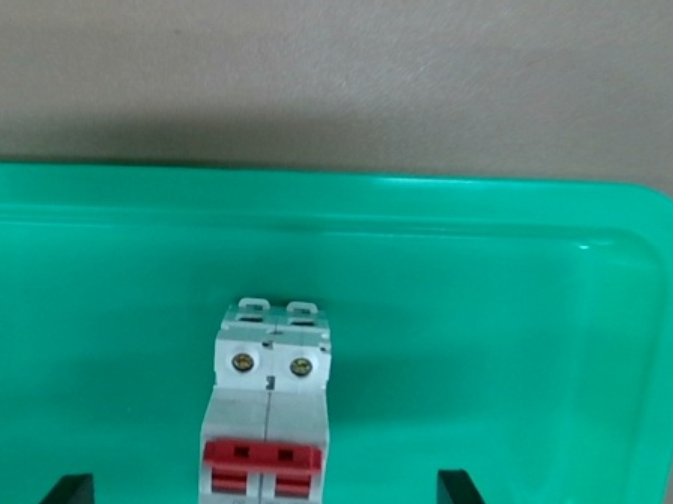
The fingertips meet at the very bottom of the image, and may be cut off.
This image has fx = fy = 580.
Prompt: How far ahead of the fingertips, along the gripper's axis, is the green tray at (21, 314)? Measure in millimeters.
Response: 60mm more.

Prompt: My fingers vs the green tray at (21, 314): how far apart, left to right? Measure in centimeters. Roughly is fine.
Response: It's 9cm left.

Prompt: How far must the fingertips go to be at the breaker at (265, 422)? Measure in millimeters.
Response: 17mm away.

